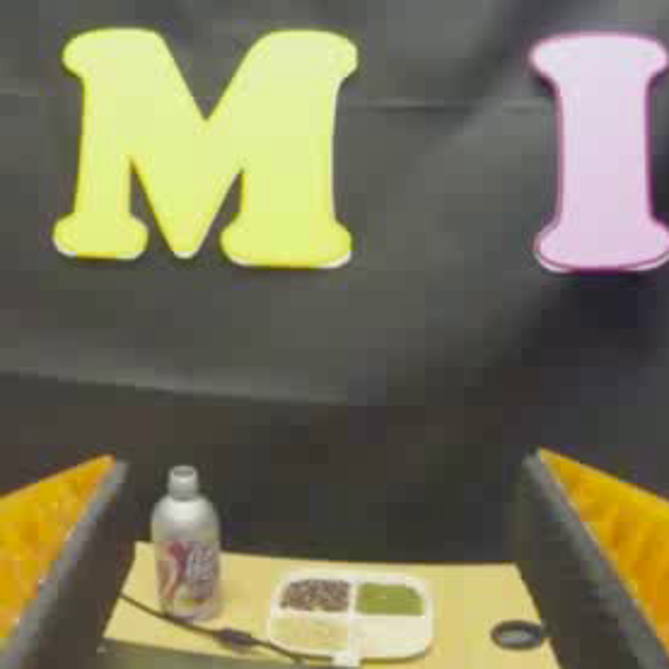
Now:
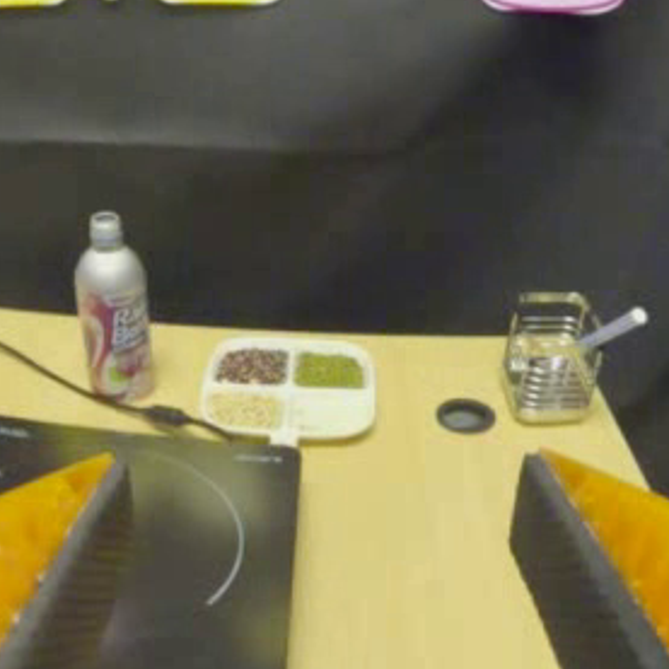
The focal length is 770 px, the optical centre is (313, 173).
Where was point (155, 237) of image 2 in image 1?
[226, 484]
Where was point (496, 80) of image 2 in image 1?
[552, 334]
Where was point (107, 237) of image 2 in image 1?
[184, 488]
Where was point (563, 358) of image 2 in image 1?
hidden
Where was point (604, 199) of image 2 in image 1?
[655, 435]
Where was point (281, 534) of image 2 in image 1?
out of view
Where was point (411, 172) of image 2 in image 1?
[471, 420]
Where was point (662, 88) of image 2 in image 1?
out of view
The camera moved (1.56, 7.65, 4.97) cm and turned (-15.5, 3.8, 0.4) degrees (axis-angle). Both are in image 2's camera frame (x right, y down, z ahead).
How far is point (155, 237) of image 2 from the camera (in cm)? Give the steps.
Same point in image 1: (226, 484)
Lens distortion: too large to triangulate
Depth by eye ≈ 76.8 cm
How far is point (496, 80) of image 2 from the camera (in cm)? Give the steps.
Same point in image 1: (552, 334)
Lens distortion: too large to triangulate
Depth by eye ≈ 72.6 cm
